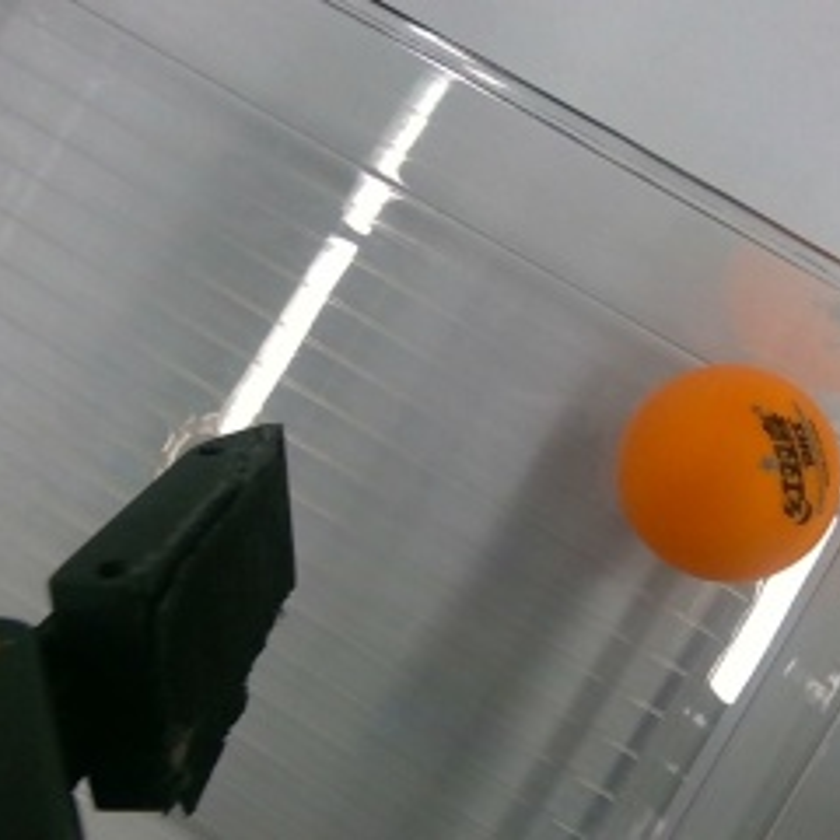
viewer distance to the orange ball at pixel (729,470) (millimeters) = 137
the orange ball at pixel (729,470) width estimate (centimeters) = 4.1
